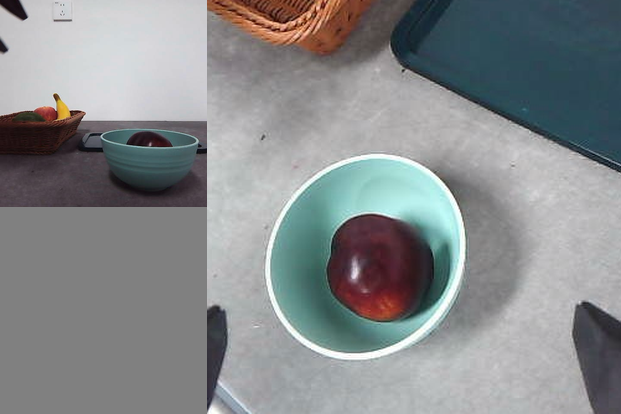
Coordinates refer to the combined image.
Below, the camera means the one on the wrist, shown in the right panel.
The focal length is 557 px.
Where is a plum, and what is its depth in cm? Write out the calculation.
Pixel: (378, 265)
Edge pixels: (332, 255), (431, 282)
Apparent size = √((431 - 332)² + (282 - 255)²) = 103 px
Real size ≈ 6.1 cm
Depth = focal length × real size / apparent size = 557 × 6.1 / 103 = 33.0 cm
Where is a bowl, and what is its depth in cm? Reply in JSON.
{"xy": [291, 227], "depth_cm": 35.8}
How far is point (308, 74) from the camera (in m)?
0.45
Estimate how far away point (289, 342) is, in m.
0.37
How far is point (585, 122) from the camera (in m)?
0.36
